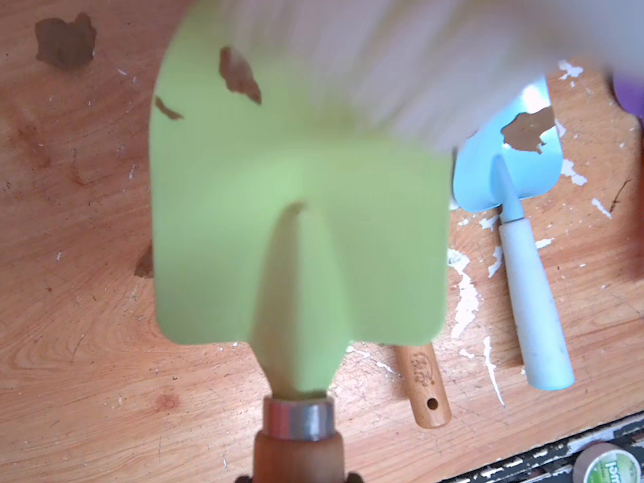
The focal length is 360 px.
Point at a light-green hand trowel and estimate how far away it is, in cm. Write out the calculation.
Position in the image: (303, 210)
Endpoints: (157, 301), (445, 309)
Span in the image = √((445 − 157)² + (309 − 301)²) = 288 px
True span ≈ 7.0 cm
Depth = focal length × true span ÷ span in the image = 360 × 7.0 ÷ 288 = 8.8 cm
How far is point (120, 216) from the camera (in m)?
0.219
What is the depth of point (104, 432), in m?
0.236
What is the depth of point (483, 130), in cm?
22.1
